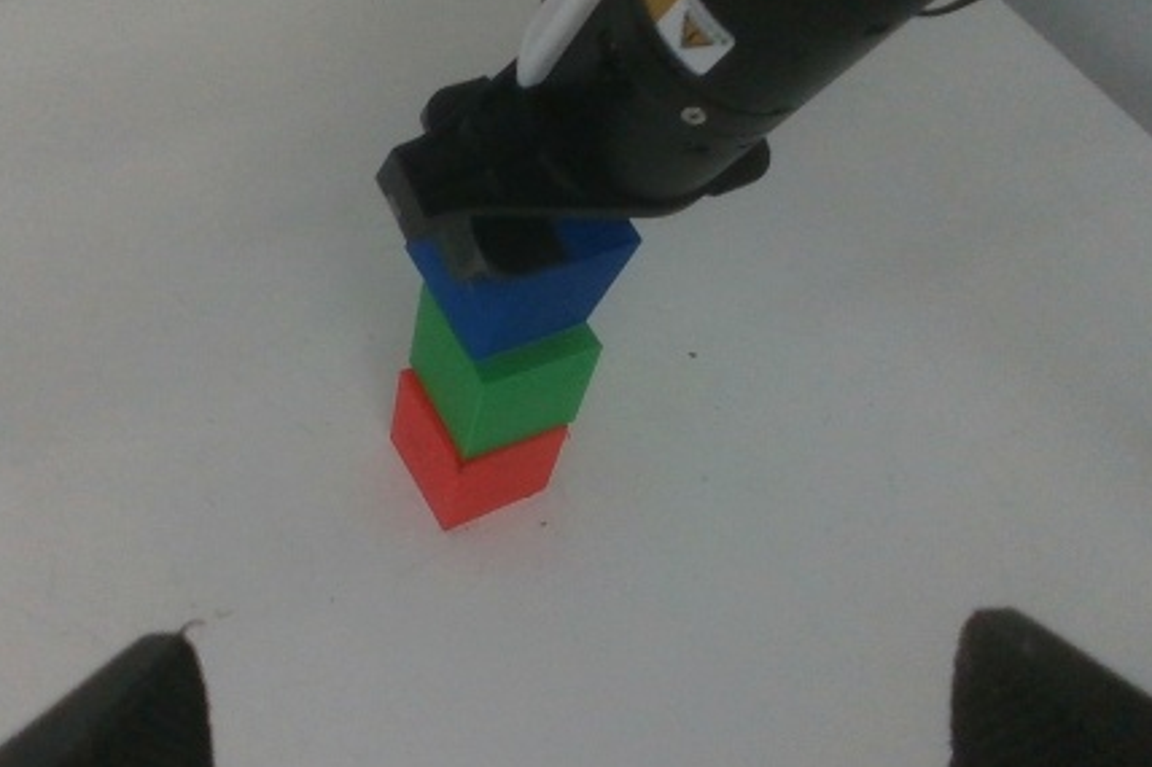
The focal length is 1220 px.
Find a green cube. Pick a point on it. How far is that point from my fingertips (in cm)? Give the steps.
Where the fingertips would meet: pixel (592, 697), depth ~ 11.9 cm
Green cube: pixel (507, 396), depth ~ 43.0 cm
Ahead = object depth - fingertip depth = 43.0 - 11.9 = 31.1 cm
Right of the fingertips ~ -2.0 cm
Down from the fingertips ~ -3.1 cm
Distance = sqrt(ahead**2 + right**2 + down**2) = sqrt(31.1**2 + (-2.0)**2 + (-3.1)**2) = 31.3 cm
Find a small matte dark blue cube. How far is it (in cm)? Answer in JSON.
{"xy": [507, 313], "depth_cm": 38.7}
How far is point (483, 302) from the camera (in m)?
0.386
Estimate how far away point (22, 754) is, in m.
0.091
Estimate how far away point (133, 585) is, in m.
0.461
